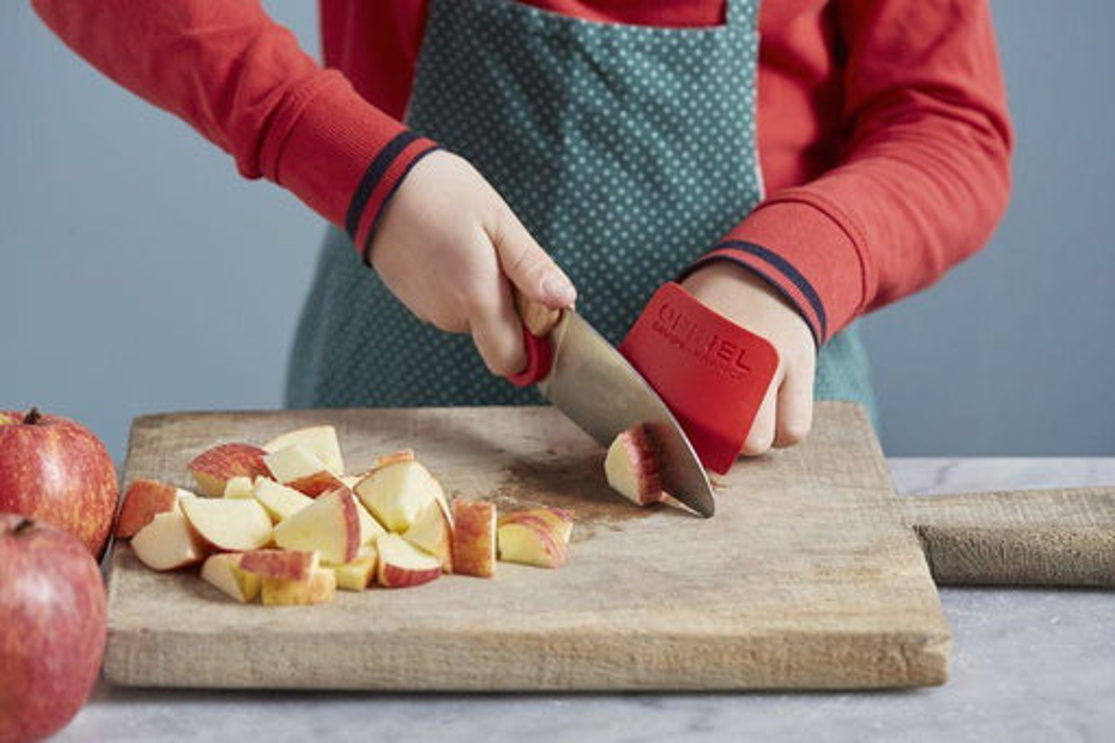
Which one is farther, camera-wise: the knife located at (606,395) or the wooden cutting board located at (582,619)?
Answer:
The knife.
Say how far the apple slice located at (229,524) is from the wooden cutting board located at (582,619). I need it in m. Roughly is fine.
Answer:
0.14m.
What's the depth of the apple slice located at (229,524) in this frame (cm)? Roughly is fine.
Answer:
95cm.
